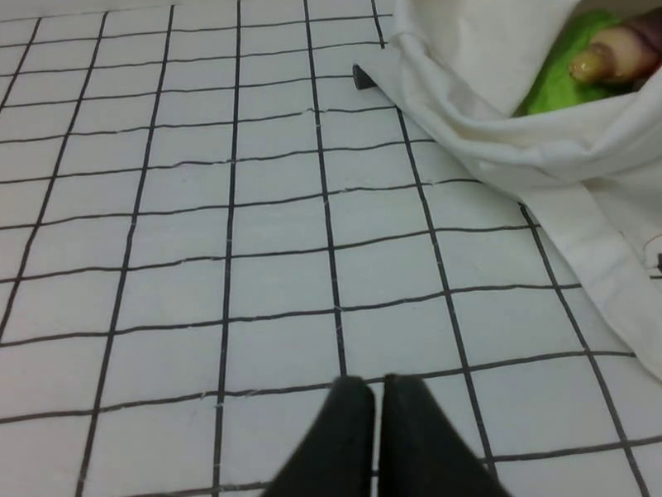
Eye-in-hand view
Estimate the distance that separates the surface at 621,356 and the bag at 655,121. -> That's roughly 89 mm.
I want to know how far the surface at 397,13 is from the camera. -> 320 mm or so.
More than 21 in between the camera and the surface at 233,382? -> No.
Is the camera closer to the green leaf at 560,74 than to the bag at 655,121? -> No.
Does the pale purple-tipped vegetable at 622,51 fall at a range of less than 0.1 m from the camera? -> No.
